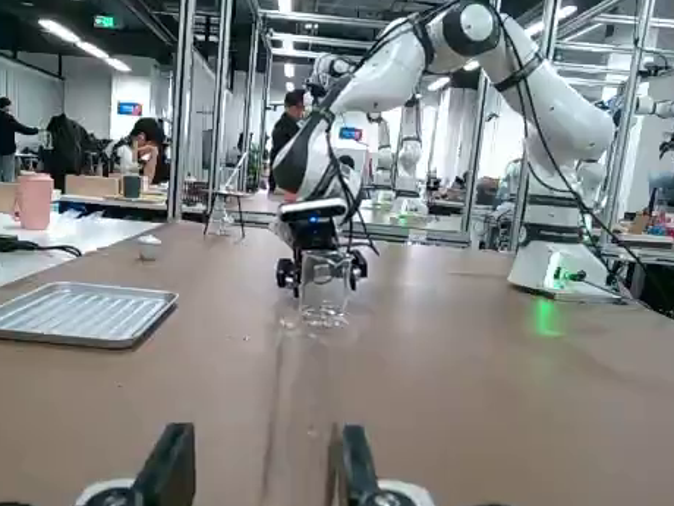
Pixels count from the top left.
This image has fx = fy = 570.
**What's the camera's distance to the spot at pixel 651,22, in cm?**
It's about 287cm away.

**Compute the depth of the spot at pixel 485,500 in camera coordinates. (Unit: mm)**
Roughly 398mm.

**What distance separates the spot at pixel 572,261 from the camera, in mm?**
Somewhere near 1253mm.

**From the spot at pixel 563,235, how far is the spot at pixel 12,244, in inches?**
Looks like 46in.

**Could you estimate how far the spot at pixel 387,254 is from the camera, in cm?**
It's 160cm away.

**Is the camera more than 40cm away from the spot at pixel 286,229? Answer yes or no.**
yes

